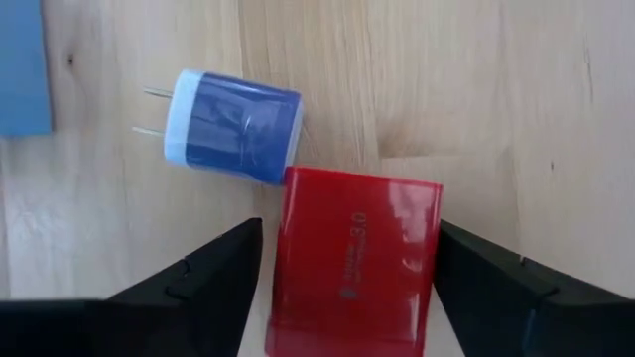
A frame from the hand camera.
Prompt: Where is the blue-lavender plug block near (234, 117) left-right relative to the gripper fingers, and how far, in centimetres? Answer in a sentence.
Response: The sideways correction needed to align the end effector with the blue-lavender plug block near (234, 117) is 3.3 cm left.

